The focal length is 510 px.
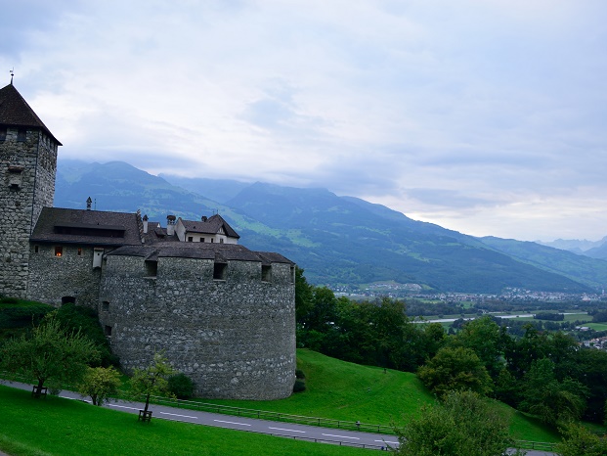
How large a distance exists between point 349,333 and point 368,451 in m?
31.2

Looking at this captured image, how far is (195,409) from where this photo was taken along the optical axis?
36518 millimetres

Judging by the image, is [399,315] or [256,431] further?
[399,315]

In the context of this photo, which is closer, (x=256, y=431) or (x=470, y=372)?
(x=256, y=431)

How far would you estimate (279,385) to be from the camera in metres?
42.9

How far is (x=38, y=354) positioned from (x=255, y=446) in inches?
476

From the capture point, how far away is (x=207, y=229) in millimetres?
61702

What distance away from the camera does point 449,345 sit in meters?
63.6

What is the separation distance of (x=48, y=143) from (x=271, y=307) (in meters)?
26.1

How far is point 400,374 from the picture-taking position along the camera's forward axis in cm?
5679

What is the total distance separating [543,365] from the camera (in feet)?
194

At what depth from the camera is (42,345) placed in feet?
86.8

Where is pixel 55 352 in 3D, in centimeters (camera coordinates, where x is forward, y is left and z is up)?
(2656, 1272, -639)

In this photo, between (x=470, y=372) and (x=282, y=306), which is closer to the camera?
(x=282, y=306)

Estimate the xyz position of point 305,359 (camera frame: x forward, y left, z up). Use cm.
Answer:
(5316, -21, -1359)

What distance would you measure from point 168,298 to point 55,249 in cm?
1314

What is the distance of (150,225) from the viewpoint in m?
66.9

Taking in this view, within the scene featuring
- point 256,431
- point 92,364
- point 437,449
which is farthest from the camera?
point 92,364

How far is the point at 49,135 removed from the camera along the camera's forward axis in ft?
156

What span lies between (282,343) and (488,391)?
2536 centimetres

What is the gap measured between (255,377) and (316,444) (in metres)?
11.9

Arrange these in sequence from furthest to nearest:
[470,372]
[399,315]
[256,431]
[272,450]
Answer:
1. [399,315]
2. [470,372]
3. [256,431]
4. [272,450]

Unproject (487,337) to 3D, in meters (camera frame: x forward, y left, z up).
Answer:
(65.98, -23.69, -14.05)
